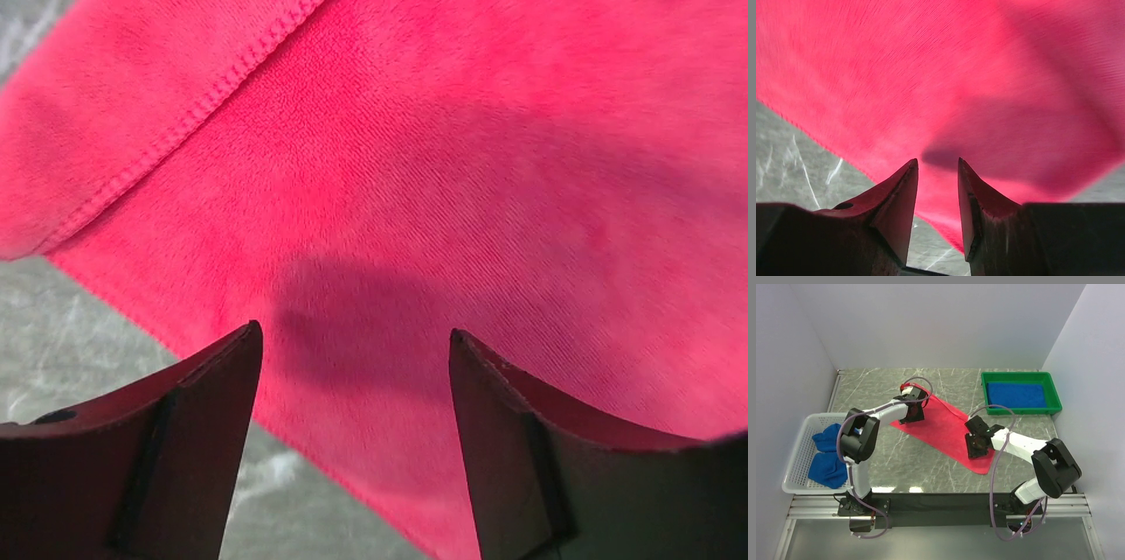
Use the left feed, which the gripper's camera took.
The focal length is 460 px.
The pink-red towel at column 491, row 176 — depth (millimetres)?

I'd say 149 mm.

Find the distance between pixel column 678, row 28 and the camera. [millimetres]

Looks like 136 mm.

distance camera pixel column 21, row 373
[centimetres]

Depth: 17.9 cm.

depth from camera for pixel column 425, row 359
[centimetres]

It's roughly 16.6 cm from the lens.

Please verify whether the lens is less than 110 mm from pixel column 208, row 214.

Nope.

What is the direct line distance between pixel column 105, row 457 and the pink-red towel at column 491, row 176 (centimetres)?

About 12.9 cm.

